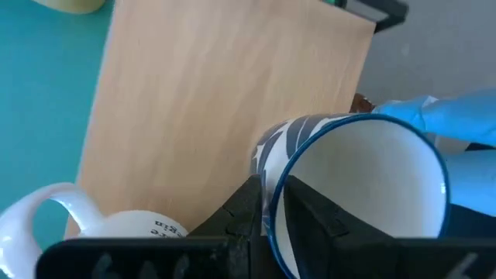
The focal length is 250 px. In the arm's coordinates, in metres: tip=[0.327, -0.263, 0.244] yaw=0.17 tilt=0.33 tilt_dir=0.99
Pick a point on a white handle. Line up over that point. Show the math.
White handle: pixel (19, 248)
Spot straight below the gripper: (236, 153)
Error right in the image ≈ -0.112 m
Error up in the image ≈ -0.028 m
Image right, in the arm's axes = (cos(yaw), sin(yaw)) = (cos(0.17), sin(0.17)) = (0.986, 0.169)
Image up, in the arm's axes = (-sin(yaw), cos(yaw)) = (-0.169, 0.986)
Move = error right × image right + error up × image up = -0.112 × (0.986, 0.169) + (-0.028) × (-0.169, 0.986) = (-0.106, -0.047) m
Target = tip + move = (0.327, -0.263) + (-0.106, -0.047) = (0.221, -0.310) m
Distance to move = √((-0.106)² + (-0.047)²) = 0.116 m
Lined up already (within 0.02 m)? 0.116 ≥ 0.02, so no
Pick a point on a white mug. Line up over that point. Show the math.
White mug: pixel (135, 223)
Spot straight below the gripper: (236, 153)
Error right in the image ≈ -0.074 m
Error up in the image ≈ -0.042 m
Image right, in the arm's axes = (cos(yaw), sin(yaw)) = (cos(0.17), sin(0.17)) = (0.986, 0.169)
Image up, in the arm's axes = (-sin(yaw), cos(yaw)) = (-0.169, 0.986)
Move = error right × image right + error up × image up = -0.074 × (0.986, 0.169) + (-0.042) × (-0.169, 0.986) = (-0.066, -0.054) m
Target = tip + move = (0.327, -0.263) + (-0.066, -0.054) = (0.261, -0.317) m
Distance to move = √((-0.066)² + (-0.054)²) = 0.085 m
Lined up already (within 0.02 m)? 0.085 ≥ 0.02, so no
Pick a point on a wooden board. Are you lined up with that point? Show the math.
Wooden board: pixel (221, 67)
Spot straight below the gripper: (236, 153)
Error right in the image ≈ -0.011 m
Error up in the image ≈ 0.067 m
Image right, in the arm's axes = (cos(yaw), sin(yaw)) = (cos(0.17), sin(0.17)) = (0.986, 0.169)
Image up, in the arm's axes = (-sin(yaw), cos(yaw)) = (-0.169, 0.986)
Move = error right × image right + error up × image up = -0.011 × (0.986, 0.169) + 0.067 × (-0.169, 0.986) = (-0.022, 0.064) m
Target = tip + move = (0.327, -0.263) + (-0.022, 0.064) = (0.305, -0.199) m
Distance to move = √((-0.022)² + 0.064²) = 0.068 m
Lined up (within 0.02 m)? 0.068 ≥ 0.02, so no
